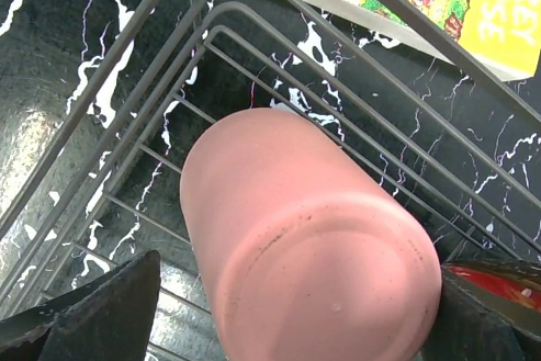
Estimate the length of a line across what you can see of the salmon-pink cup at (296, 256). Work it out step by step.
Actual span ≈ 5.5 cm
Edges: (220, 339), (370, 179)
Span in the image = sqrt((370 - 220)^2 + (339 - 179)^2) = 219 px
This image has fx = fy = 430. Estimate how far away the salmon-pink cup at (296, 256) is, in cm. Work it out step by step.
Distance = focal length * actual span / span in the image = 430 * 5.5 / 219 = 10.8 cm
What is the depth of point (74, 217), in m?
0.234
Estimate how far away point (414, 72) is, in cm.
26.4
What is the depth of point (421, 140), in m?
0.274
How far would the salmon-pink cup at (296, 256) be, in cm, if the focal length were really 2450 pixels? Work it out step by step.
Distance = focal length * actual span / span in the image = 2450 * 5.5 / 219 = 61.5 cm
